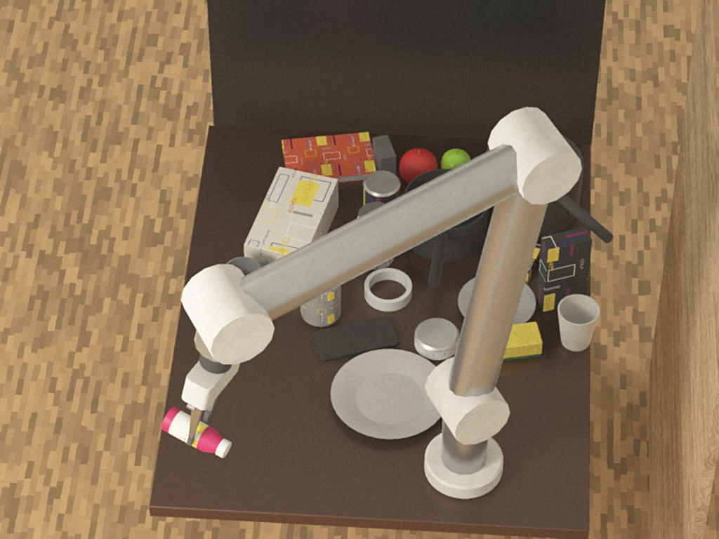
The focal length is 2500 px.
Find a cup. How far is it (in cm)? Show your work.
Pixel: (577, 321)
Opposite edges: (567, 348), (582, 295)
Apparent size = √((582 − 567)² + (348 − 295)²) = 55 px
Real size ≈ 10.6 cm
Depth = focal length × real size / apparent size = 2500 × 10.6 / 55 = 481.8 cm
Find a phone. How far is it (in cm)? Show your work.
Pixel: (354, 338)
Opposite edges: (315, 347), (394, 330)
Apparent size = √((394 − 315)² + (347 − 330)²) = 81 px
Real size ≈ 15.9 cm
Depth = focal length × real size / apparent size = 2500 × 15.9 / 81 = 490.7 cm
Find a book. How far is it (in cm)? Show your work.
Pixel: (331, 156)
Opposite edges: (285, 163), (372, 155)
Apparent size = √((372 − 285)² + (163 − 155)²) = 87 px
Real size ≈ 18.0 cm
Depth = focal length × real size / apparent size = 2500 × 18.0 / 87 = 517.2 cm
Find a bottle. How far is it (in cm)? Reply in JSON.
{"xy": [202, 434], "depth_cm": 416.6}
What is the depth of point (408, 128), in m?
5.403
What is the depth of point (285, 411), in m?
4.706
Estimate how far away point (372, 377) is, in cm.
476.0
